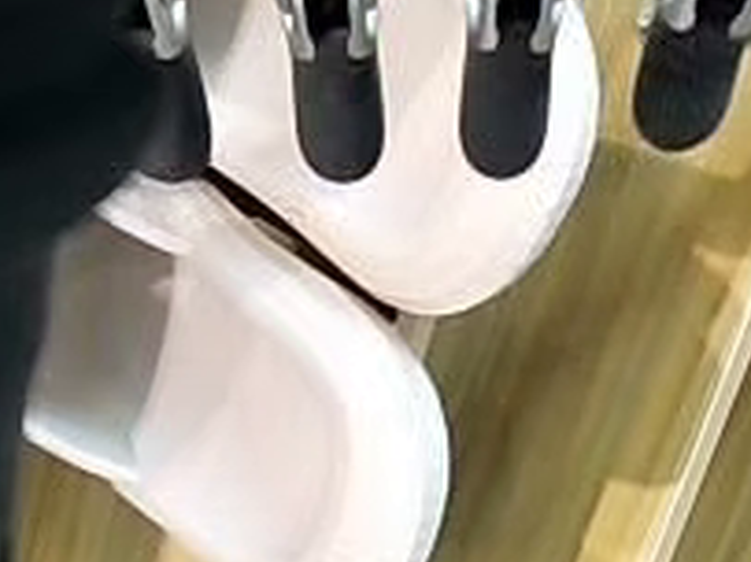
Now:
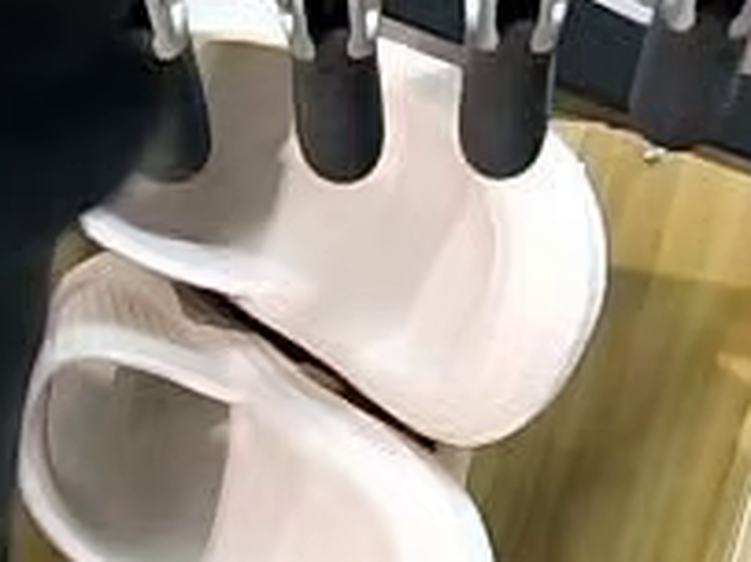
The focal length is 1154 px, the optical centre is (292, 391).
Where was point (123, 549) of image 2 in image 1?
[54, 406]
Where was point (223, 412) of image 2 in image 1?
[167, 264]
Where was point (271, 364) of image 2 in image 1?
[222, 214]
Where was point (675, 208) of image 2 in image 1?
hidden
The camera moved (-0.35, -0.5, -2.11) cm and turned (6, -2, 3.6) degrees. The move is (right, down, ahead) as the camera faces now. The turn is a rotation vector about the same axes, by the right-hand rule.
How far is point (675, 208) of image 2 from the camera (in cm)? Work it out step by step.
Match in image 1: hidden, so can't triangulate
Estimated depth ≈ 45.6 cm
